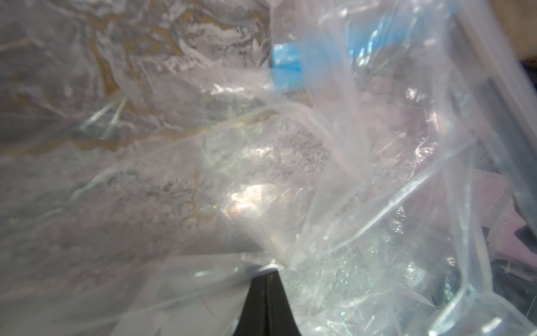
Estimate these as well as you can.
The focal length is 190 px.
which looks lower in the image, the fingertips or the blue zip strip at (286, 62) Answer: The fingertips are lower in the image.
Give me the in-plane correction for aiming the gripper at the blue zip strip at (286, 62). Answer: About 0 in to the right and 3 in up.
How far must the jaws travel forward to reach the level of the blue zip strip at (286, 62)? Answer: Approximately 1 in.
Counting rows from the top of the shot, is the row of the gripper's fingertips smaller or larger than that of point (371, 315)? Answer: The row number is smaller for the gripper's fingertips.
